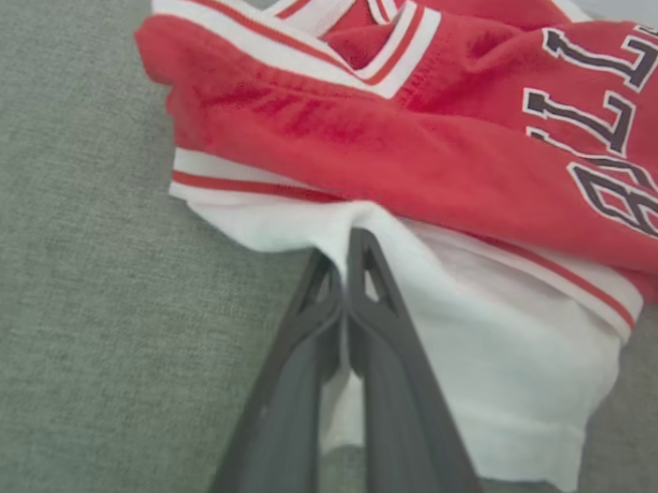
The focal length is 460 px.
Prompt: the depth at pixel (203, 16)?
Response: Pixel (203, 16) has a depth from the camera of 11.4cm.

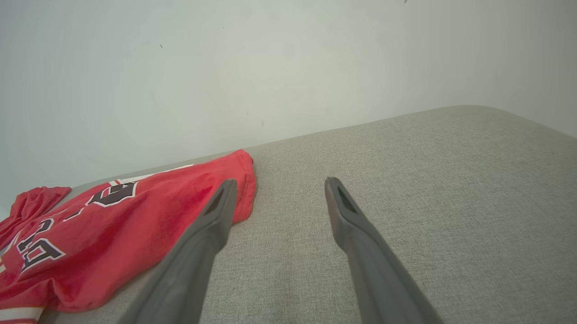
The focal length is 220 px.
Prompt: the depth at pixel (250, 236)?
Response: Pixel (250, 236) has a depth from the camera of 23.7cm.

